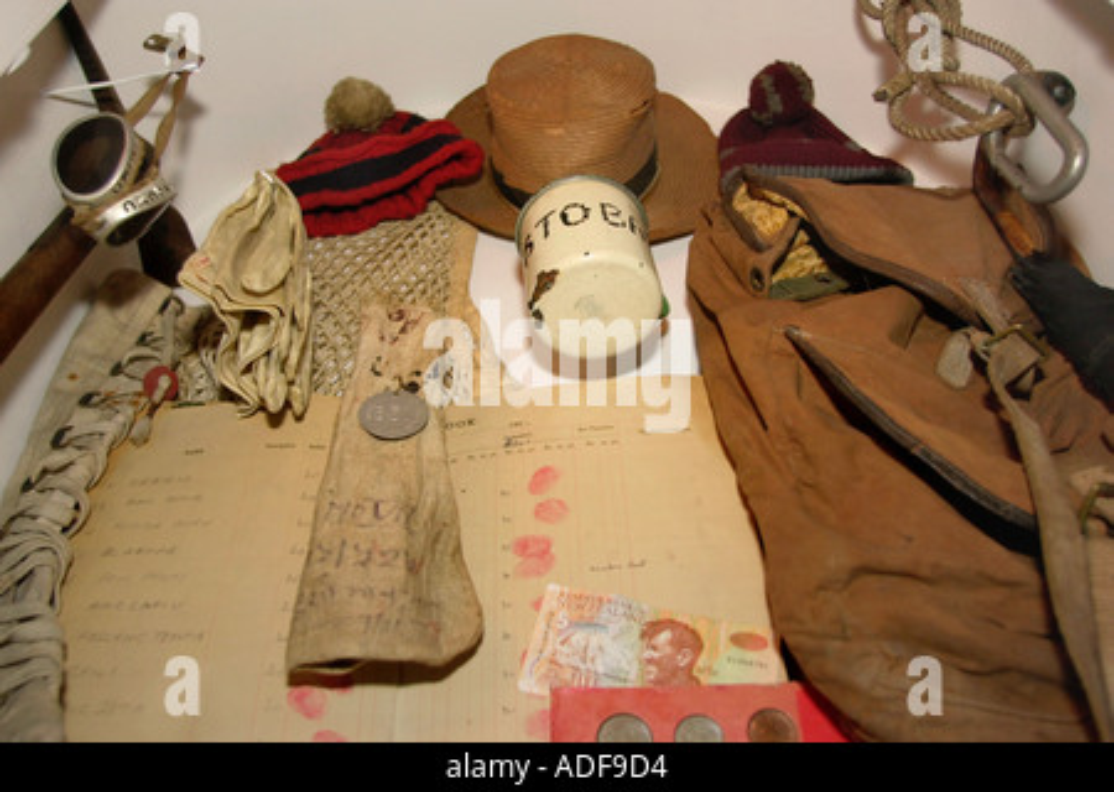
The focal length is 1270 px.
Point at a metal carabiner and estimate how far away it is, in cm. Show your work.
Pixel: (1055, 122)
Opposite edges: (1038, 73), (1043, 201)
Apparent span = √((1043 − 1038)² + (201 − 73)²) = 128 px
Actual span ≈ 9.1 cm
Distance from the camera = focal length × actual span / apparent span = 1270 × 9.1 / 128 = 90.3 cm
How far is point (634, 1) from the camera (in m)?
1.211
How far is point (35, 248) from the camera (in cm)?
94.0
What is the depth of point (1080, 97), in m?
0.939
